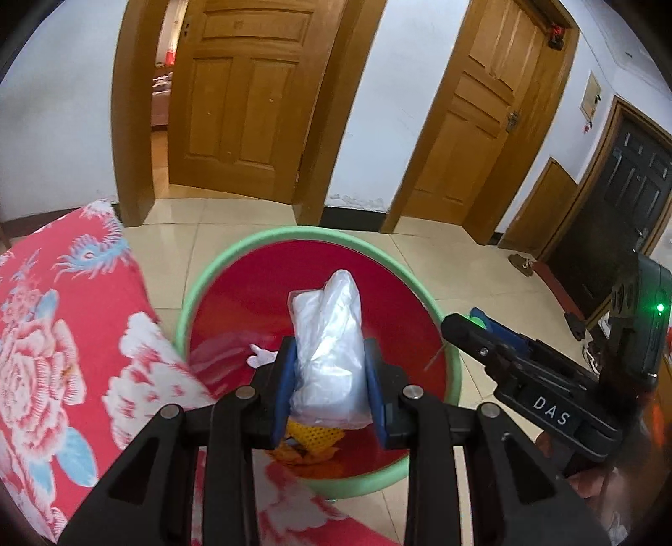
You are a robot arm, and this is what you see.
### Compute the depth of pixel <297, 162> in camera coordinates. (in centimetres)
118.9 cm

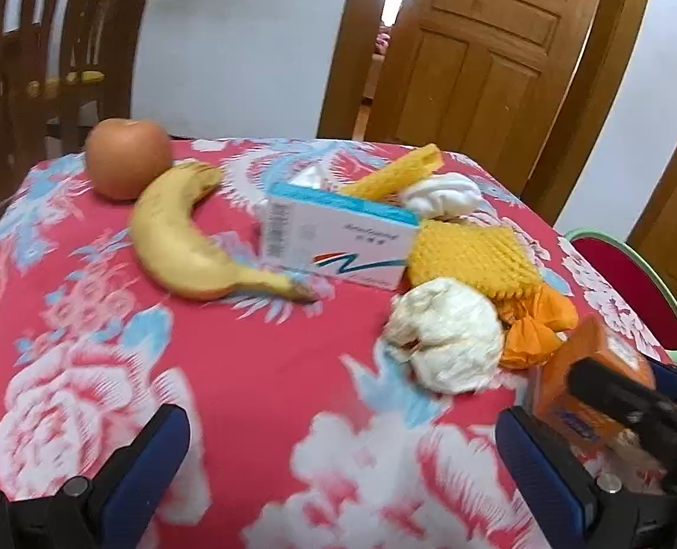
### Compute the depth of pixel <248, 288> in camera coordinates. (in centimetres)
19.5 cm

